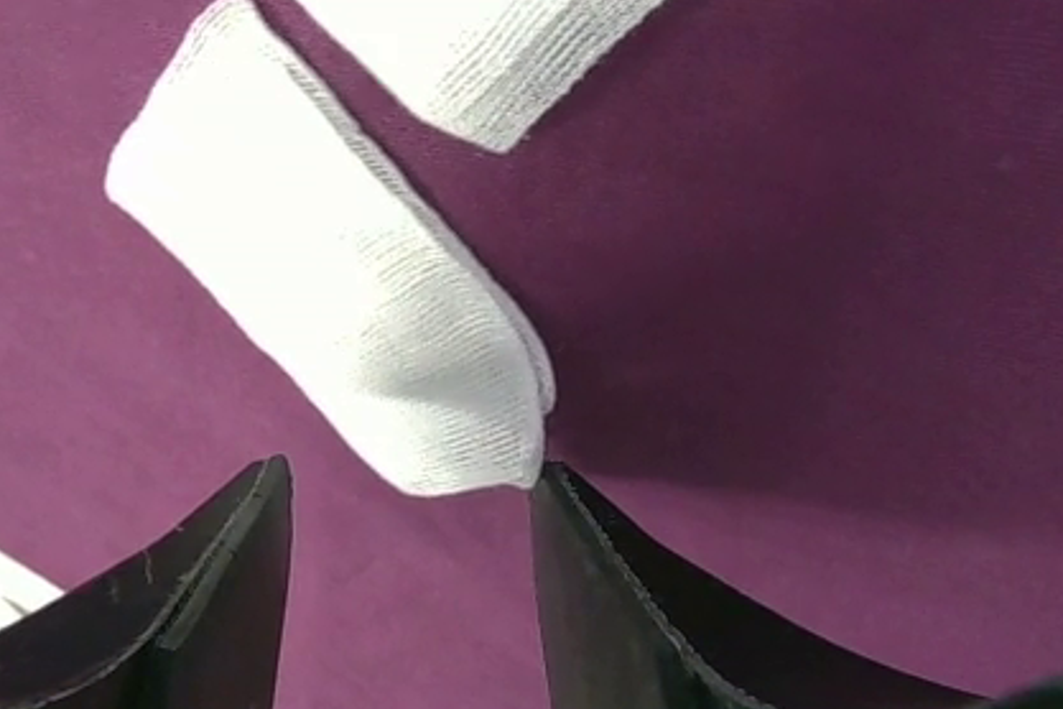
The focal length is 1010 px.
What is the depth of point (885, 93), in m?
0.095
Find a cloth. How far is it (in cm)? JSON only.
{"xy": [240, 164], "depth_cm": 13.8}
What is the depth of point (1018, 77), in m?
0.089
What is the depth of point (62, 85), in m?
0.146
